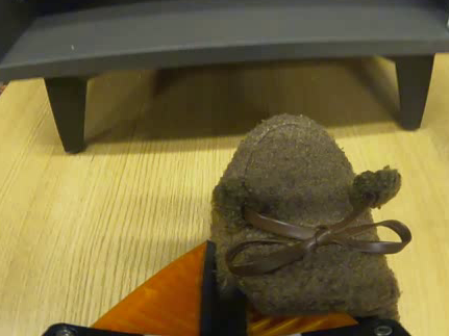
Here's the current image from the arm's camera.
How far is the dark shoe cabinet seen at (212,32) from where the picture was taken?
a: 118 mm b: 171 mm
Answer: b: 171 mm
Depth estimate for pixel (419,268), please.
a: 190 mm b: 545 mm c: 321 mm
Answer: a: 190 mm
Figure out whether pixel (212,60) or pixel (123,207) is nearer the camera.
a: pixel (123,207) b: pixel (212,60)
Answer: b: pixel (212,60)
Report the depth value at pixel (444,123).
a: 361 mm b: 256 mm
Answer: b: 256 mm
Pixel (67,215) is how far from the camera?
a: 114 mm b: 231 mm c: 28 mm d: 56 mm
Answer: b: 231 mm
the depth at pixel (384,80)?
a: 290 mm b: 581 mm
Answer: a: 290 mm
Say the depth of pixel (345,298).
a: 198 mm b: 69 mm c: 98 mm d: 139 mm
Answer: c: 98 mm
